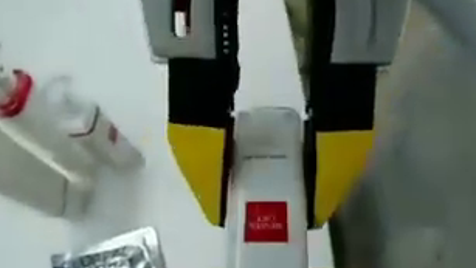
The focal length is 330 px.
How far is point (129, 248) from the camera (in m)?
0.26
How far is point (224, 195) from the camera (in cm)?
12.3
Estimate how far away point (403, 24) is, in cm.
9.6
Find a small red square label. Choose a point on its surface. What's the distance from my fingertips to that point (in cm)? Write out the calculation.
Where the fingertips would meet: at (248, 260), depth ≈ 12.4 cm
Small red square label: at (265, 217), depth ≈ 11.3 cm
Forward = object depth − fingertip depth = 11.3 − 12.4 = -1.1 cm
Right of the fingertips ≈ 0.6 cm
Down from the fingertips ≈ -2.1 cm
Distance = √(forward² + right² + down²) = √((-1.1)² + 0.6² + (-2.1)²) = 2.4 cm
